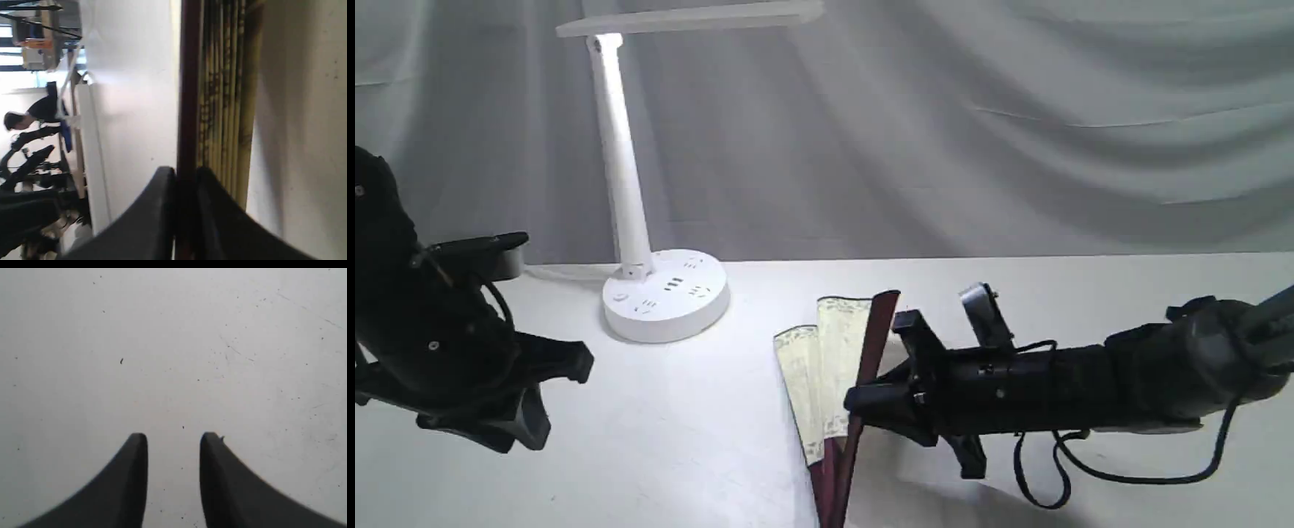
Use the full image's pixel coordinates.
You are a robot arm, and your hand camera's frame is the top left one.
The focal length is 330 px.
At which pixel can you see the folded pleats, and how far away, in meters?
[228, 90], 0.136 meters

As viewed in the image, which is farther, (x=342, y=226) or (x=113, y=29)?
(x=113, y=29)

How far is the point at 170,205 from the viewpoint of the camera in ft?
0.30

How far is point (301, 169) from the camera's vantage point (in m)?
0.15

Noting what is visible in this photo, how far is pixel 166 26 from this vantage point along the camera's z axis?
0.29 meters

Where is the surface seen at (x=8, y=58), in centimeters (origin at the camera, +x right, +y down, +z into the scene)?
(-198.2, -86.8, 400.4)

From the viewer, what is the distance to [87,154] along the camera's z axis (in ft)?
2.47

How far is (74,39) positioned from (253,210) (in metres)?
3.07

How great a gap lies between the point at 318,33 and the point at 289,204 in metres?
0.08

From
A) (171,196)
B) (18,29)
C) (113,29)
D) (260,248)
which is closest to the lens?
(260,248)

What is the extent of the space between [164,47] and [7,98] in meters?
3.92

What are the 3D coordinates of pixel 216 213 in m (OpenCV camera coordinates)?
(0.011, 0.021, 0.082)

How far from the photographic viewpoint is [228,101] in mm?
139

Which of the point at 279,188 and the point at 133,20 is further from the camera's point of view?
the point at 133,20

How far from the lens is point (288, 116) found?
15.5 cm

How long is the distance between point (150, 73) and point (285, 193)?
8.65 inches

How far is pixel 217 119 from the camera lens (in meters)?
0.14

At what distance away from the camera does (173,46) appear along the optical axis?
0.28 m
